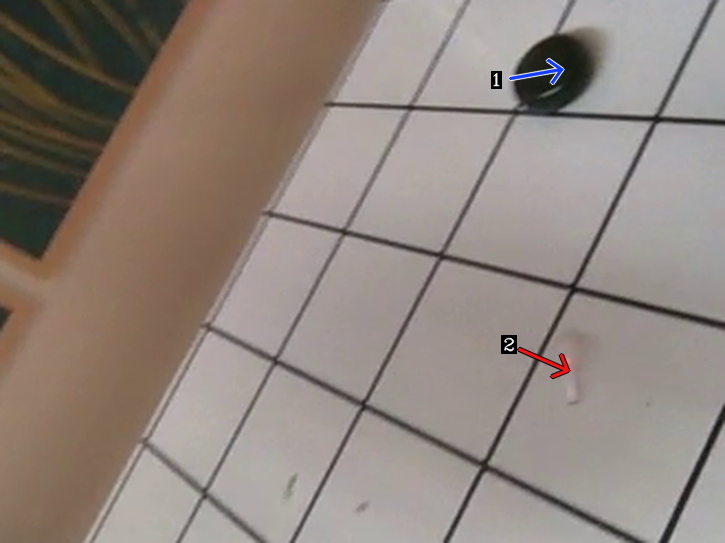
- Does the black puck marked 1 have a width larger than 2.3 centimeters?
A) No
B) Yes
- B)
